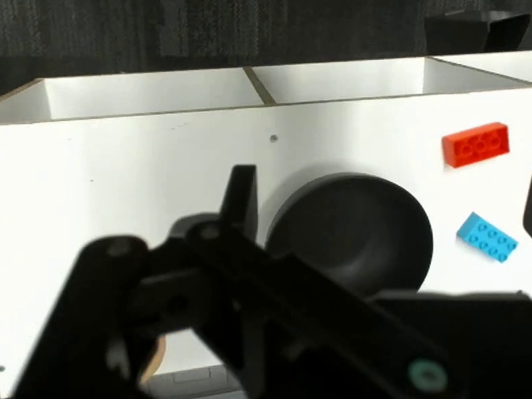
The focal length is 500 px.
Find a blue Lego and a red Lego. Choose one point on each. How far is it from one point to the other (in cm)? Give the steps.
Blue Lego: at (482, 235), depth ≈ 56.3 cm
Red Lego: at (478, 143), depth ≈ 53.1 cm
Offset across the image ≈ 10.4 cm
Depth offset = 56.3 − 53.1 = 3.2 cm
Total distance = √(offset across the image² + depth offset²) = √(10.4² + 3.2²) = 10.9 cm
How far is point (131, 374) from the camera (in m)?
0.087
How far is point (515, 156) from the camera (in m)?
0.557
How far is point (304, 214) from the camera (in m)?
0.491
